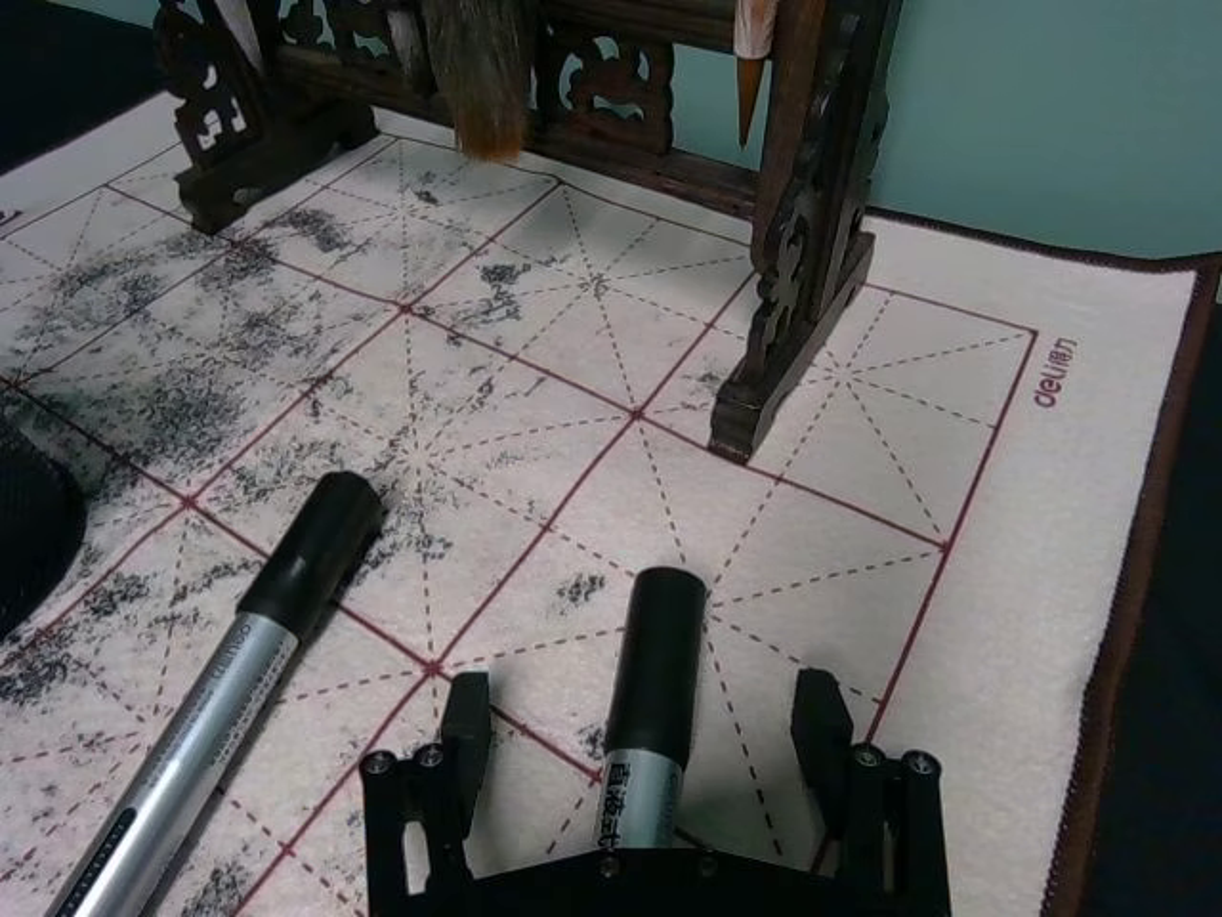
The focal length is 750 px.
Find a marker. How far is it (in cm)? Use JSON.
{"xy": [125, 864], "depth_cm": 15.1}
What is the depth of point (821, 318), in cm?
23.4
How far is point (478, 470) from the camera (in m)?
0.23
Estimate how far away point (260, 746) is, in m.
0.18
